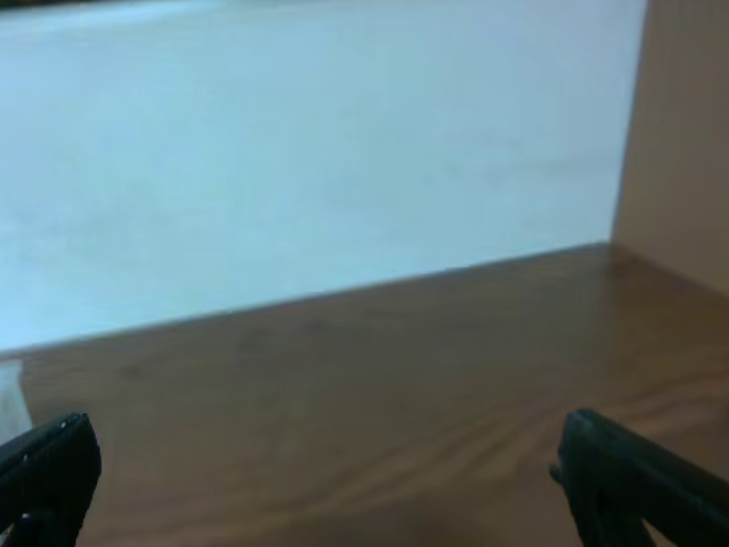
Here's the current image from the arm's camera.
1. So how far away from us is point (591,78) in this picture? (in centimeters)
about 65.8 cm
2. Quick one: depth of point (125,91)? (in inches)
about 19.9 in
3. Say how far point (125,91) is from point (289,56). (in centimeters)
about 18.2 cm
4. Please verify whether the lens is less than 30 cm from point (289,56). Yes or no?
no
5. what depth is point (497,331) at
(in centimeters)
about 55.5 cm
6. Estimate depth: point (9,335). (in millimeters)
about 564 mm
